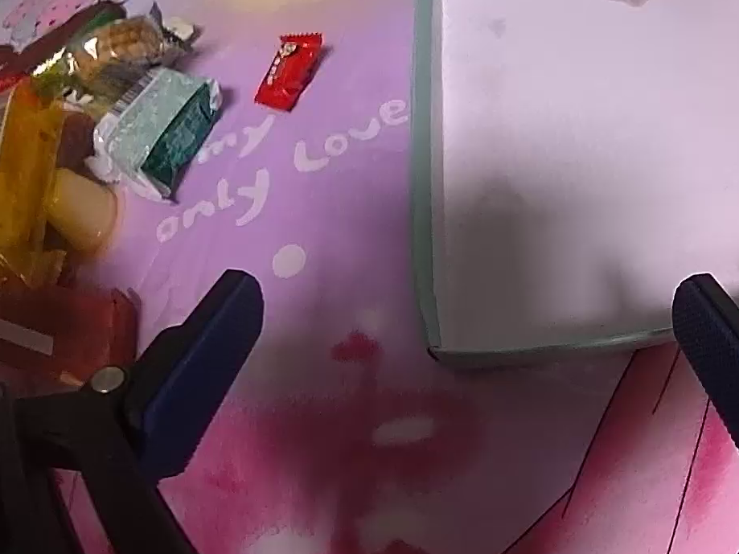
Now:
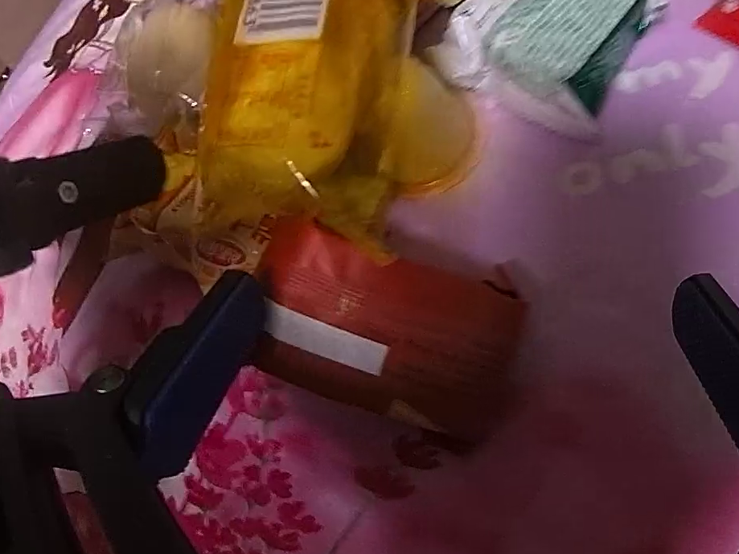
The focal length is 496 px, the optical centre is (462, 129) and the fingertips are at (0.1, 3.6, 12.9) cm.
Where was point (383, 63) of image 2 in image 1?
[45, 176]
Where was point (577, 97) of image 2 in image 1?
[152, 177]
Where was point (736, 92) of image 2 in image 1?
[270, 144]
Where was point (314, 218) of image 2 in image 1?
[20, 278]
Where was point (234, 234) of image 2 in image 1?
out of view
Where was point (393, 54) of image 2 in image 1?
[48, 170]
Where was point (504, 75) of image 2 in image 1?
[121, 169]
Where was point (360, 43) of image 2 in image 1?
[25, 166]
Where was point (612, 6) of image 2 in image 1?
[173, 108]
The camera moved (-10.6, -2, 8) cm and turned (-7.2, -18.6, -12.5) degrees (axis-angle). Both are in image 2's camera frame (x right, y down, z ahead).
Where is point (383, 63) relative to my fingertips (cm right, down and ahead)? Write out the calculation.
In image 1: (45, 176)
Lens distortion: too large to triangulate
Estimated depth ≈ 12.8 cm
Right of the camera = (x - centre x) * depth / focal length = (383 - 462) * 12.8 / 496 = -2.0 cm
Down from the camera = (y - centre y) * depth / focal length = (63 - 129) * 12.8 / 496 = -1.7 cm
From the fingertips = (right, down, depth) - fingertips = (-2.0, -1.7, 12.8) - (0.1, 3.6, 12.9) = (-2.1, -5.3, -0.1) cm
Would closing now pinch that exact spot? no
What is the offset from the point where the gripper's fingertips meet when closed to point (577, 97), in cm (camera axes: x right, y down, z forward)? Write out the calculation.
In image 1: (152, 177)
Lens distortion: too large to triangulate
Estimated depth ≈ 14.7 cm
Right of the camera = (x - centre x) * depth / focal length = (577 - 462) * 14.7 / 496 = 3.4 cm
Down from the camera = (y - centre y) * depth / focal length = (97 - 129) * 14.7 / 496 = -0.9 cm
From the fingertips = (right, down, depth) - fingertips = (3.4, -0.9, 14.7) - (0.1, 3.6, 12.9) = (3.3, -4.5, 1.8) cm
Would closing now pinch that exact spot? no
